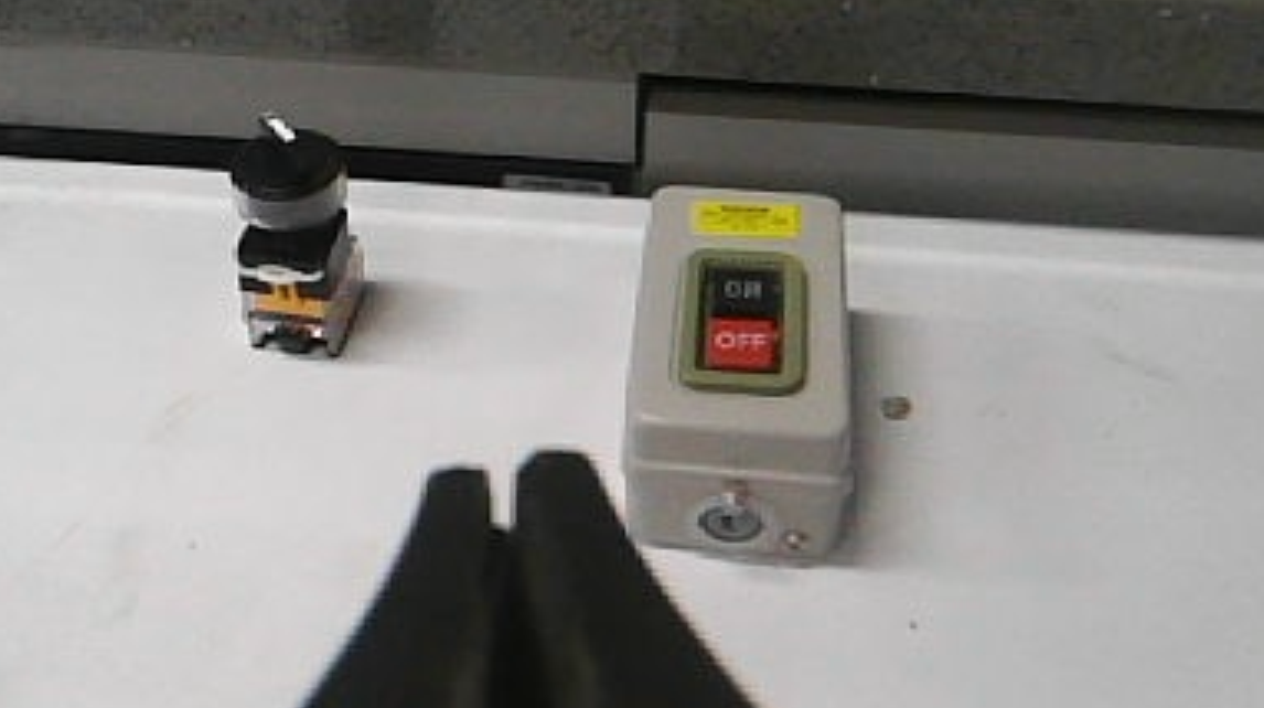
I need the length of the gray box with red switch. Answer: close to 4.1 inches
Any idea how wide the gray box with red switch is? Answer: That'd be about 2.2 inches.
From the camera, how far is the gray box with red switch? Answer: That's 16.3 inches.
